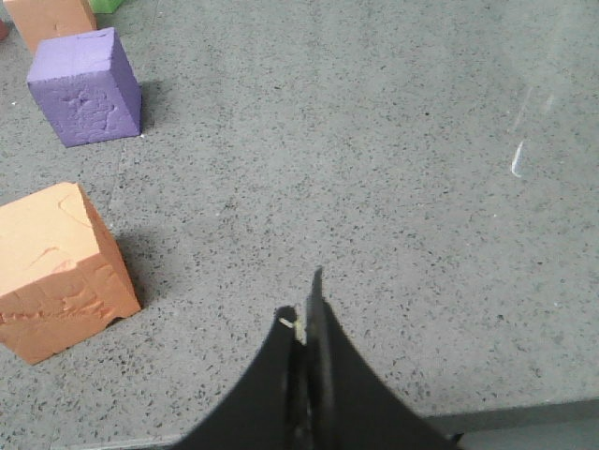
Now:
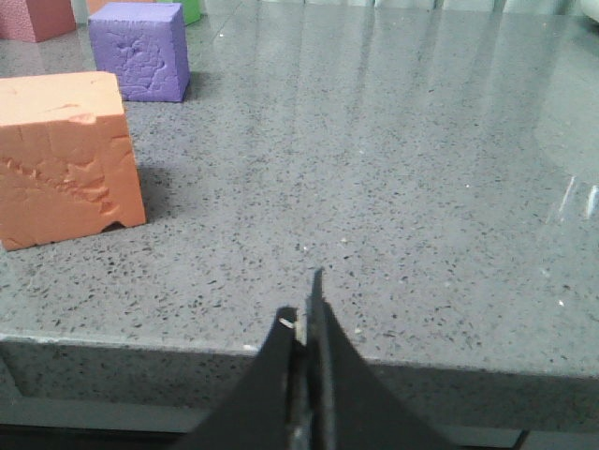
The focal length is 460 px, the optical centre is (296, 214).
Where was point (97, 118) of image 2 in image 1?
[78, 263]
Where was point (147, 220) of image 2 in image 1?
[142, 306]
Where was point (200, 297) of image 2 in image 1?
[203, 386]
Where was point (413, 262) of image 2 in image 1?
[373, 312]
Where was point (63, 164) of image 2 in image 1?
[59, 300]
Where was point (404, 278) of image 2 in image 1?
[367, 332]
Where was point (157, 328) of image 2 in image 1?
[175, 425]
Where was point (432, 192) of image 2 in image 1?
[387, 219]
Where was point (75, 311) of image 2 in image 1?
[106, 420]
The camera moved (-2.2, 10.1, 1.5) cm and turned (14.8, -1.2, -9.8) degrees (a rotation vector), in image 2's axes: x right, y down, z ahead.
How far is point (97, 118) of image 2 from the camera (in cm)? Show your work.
In image 1: (78, 263)
Lens distortion: small
With the camera's turn undone = (78, 263) rotated by (-14.8, 1.2, 9.8) degrees = (63, 348)
Disparity in y = 348 - 118 = 230 px
Pixels from centre = 348 - 214 = 134 px
Depth = (focal length * move down - pixels from centre * move ahead) / disparity = (460 * 10.1 - 134 * 1.5) / 230 = (4646 - 201) / 230 = 4445 / 230 = 19.3 cm
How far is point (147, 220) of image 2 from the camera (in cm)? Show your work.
In image 1: (142, 306)
Lens distortion: small
With the camera's turn undone = (142, 306) rotated by (-14.8, 1.2, 9.8) degrees = (115, 407)
Disparity in y = 407 - 220 = 187 px
Pixels from centre = 407 - 214 = 193 px
Depth = (focal length * move down - pixels from centre * move ahead) / disparity = (460 * 10.1 - 193 * 1.5) / 187 = (4646 - 289.5) / 187 = 4356.5 / 187 = 23.3 cm
